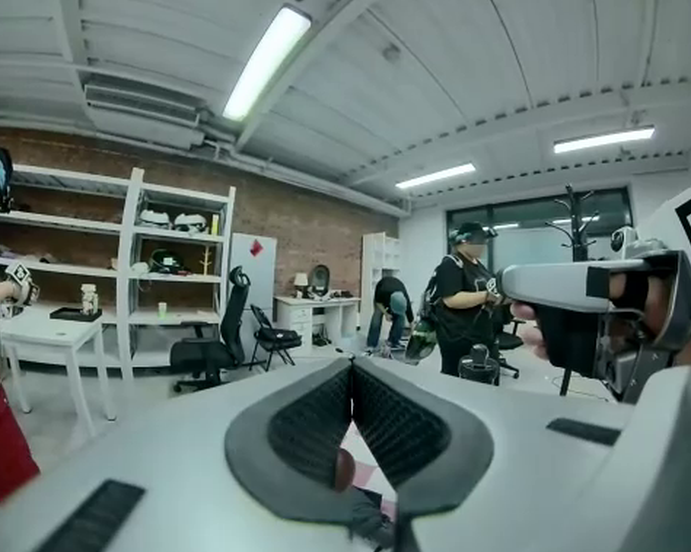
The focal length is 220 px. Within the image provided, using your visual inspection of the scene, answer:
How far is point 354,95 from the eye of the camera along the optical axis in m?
1.791

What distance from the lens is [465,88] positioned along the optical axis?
1.502m

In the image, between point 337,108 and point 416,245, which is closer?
point 337,108

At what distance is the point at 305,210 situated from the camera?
11.766 feet

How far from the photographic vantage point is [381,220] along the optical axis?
4.841 meters

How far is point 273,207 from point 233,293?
1.804 m

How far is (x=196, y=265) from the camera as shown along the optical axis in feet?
8.322

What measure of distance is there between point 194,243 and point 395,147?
3.032 metres

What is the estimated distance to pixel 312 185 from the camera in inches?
128.61

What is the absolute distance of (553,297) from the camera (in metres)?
0.115

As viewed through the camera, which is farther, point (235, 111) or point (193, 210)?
point (193, 210)

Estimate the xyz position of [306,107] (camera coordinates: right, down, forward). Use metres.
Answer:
(-0.439, -1.835, 1.975)

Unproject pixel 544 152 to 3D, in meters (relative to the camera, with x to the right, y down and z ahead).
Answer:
(2.954, -1.738, 2.242)

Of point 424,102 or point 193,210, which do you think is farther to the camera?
point 193,210

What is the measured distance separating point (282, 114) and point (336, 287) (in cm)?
293.6

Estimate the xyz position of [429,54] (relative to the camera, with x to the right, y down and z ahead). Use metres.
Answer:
(0.691, -1.799, 1.205)

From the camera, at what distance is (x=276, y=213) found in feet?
10.690

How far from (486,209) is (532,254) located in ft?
4.613

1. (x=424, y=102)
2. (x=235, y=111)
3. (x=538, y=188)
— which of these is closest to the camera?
(x=235, y=111)

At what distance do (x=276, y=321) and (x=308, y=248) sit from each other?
1.290 meters

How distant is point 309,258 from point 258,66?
9.418ft

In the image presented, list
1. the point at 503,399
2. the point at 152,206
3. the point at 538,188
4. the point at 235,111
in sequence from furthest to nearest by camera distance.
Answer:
the point at 538,188 → the point at 152,206 → the point at 235,111 → the point at 503,399

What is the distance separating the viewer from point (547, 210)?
3.365 metres
